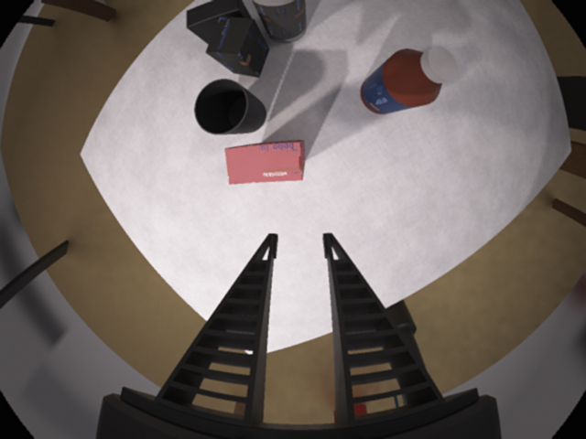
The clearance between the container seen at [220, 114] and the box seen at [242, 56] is 3.0 cm.
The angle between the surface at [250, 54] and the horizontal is 90°.
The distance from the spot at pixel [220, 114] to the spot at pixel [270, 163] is 14.7 cm.
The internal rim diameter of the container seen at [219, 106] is 5.8 cm.
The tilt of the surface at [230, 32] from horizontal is 0°.
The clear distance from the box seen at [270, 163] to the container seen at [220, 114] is 1.7 cm.
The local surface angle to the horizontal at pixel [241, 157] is 0°.
